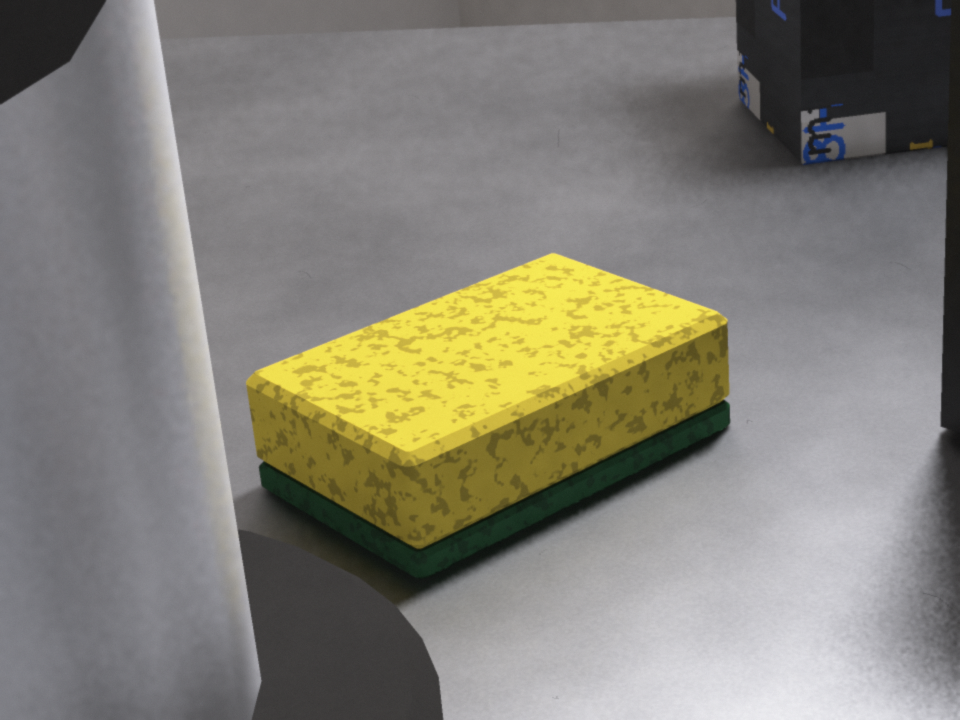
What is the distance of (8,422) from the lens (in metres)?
0.208

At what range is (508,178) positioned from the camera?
0.555 m

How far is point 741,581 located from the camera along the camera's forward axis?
0.345m

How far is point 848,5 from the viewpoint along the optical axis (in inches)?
20.71

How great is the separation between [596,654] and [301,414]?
3.14 inches

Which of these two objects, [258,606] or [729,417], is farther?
[729,417]

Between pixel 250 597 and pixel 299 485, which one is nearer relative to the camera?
pixel 250 597

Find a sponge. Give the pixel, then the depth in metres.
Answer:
(488, 409), 0.357 metres

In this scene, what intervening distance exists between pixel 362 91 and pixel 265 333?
0.203 meters

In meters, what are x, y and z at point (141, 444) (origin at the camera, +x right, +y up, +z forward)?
(-0.041, -0.010, 0.223)

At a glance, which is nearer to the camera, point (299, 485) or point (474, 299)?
point (299, 485)

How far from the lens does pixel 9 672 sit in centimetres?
21.8

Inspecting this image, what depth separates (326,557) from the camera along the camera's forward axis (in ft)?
1.196

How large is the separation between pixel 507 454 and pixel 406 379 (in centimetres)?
2.8

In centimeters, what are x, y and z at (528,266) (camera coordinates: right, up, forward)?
(1.1, 2.1, 42.1)

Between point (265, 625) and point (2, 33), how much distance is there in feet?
0.422

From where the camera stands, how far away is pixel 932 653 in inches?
12.56

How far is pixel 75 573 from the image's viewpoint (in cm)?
21.9
